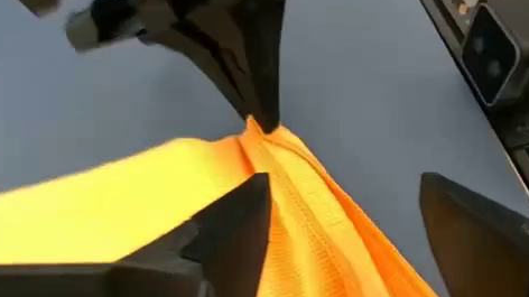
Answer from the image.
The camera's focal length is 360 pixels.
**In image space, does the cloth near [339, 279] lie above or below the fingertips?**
below

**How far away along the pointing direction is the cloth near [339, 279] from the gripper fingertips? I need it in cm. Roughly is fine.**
4

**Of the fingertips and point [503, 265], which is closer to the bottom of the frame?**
point [503, 265]

